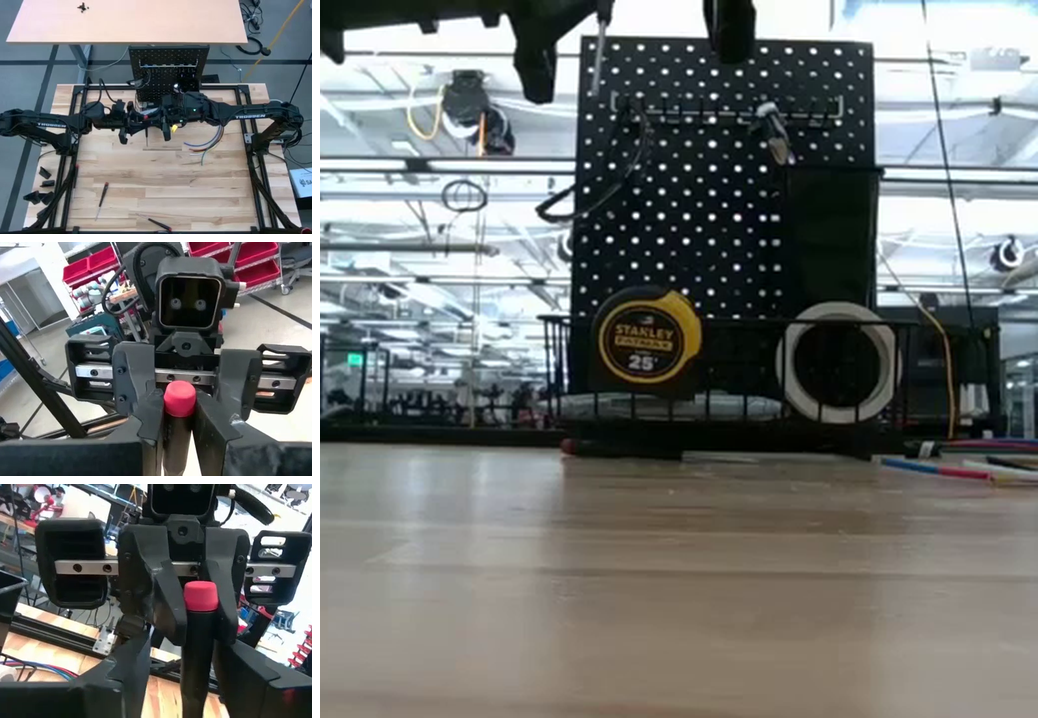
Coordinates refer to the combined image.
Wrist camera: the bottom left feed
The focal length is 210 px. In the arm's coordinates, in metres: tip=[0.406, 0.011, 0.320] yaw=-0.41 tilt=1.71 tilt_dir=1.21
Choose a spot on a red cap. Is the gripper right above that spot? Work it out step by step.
Red cap: pixel (200, 596)
Where the gripper would land: (183, 639)
Error right in the picture ≈ -0.005 m, after correcting for the viewing angle (in raw pixels, the point is right of the landing spot)
Error up in the picture ≈ -0.021 m, after correcting for the viewing angle (in raw pixels, the point is above the landing spot)
Picture right, in the arm's axes = (cos(yaw), sin(yaw)) = (cos(-0.41), sin(-0.41)) = (0.917, -0.399)
Picture up, in the arm's axes = (-sin(yaw), cos(yaw)) = (0.399, 0.917)
Move = error right × picture right + error up × picture up = -0.005 × (0.917, -0.399) + (-0.021) × (0.399, 0.917) = (-0.013, -0.017) m
New position = tip + move = (0.406, 0.011) + (-0.013, -0.017) = (0.393, -0.006) m
Distance to move = √((-0.013)² + (-0.017)²) = 0.021 m
Lined up (within 0.02 m)? 0.021 ≥ 0.02, so no
